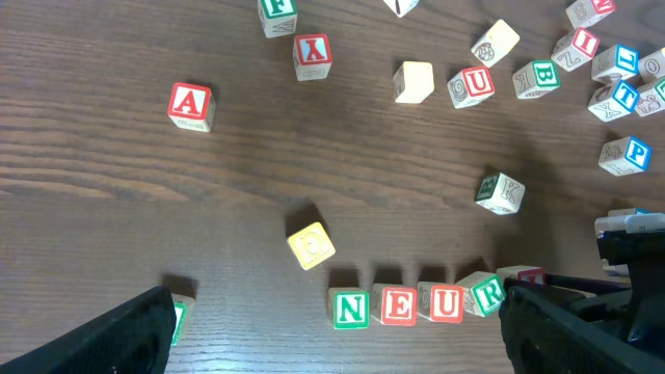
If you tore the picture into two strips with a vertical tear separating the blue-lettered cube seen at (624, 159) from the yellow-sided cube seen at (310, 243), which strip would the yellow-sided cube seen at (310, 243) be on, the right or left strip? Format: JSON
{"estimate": "left"}
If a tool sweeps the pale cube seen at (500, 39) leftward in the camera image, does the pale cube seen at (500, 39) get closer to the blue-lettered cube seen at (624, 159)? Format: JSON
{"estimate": "no"}
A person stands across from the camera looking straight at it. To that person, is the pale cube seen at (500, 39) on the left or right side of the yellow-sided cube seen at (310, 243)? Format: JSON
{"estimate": "left"}
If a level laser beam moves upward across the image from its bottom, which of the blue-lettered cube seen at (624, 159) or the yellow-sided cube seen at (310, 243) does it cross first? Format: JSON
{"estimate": "the yellow-sided cube"}
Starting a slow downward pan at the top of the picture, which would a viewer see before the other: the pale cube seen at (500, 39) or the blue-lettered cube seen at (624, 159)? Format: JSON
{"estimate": "the pale cube"}
